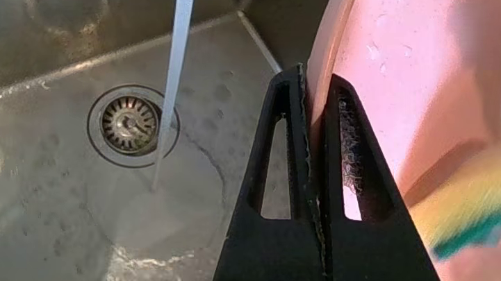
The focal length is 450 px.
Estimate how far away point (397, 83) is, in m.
0.170
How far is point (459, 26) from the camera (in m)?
0.183
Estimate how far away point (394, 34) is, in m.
0.164
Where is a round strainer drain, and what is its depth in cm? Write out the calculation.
Position in the image: (126, 110)
Edge pixels: (87, 122), (160, 128)
Apparent size = sqrt((160 - 87)^2 + (128 - 122)^2) = 73 px
Actual size ≈ 8.8 cm
Distance from the camera = focal length * actual size / apparent size = 450 * 8.8 / 73 = 54.2 cm
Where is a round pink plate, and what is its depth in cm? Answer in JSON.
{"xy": [478, 34], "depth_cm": 18.9}
